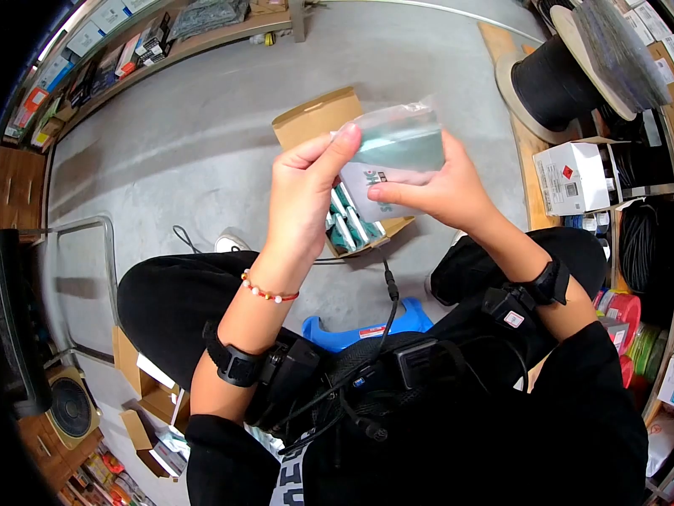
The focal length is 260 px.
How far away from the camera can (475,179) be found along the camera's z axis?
18.1 cm

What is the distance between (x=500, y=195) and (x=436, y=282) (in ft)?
1.112

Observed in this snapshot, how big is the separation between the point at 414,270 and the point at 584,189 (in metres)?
0.520

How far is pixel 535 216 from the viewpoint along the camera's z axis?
604mm

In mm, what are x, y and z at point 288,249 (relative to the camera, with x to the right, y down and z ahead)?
(-34, -2, 179)

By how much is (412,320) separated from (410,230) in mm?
227

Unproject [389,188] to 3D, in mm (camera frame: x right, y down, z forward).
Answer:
(40, -51, 196)

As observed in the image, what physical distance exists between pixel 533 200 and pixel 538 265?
0.599 metres

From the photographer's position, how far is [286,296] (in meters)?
0.199

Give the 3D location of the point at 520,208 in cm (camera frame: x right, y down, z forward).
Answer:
(53.5, -13.7, 61.8)

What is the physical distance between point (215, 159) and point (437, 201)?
0.630 m

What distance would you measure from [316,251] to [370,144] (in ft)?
0.295

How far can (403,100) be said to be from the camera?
23.22 inches

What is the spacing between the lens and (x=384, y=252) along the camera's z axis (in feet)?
2.015

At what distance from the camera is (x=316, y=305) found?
0.629m

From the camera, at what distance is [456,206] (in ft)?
0.588

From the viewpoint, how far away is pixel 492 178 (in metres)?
0.609

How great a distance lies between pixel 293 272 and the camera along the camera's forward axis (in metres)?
0.190
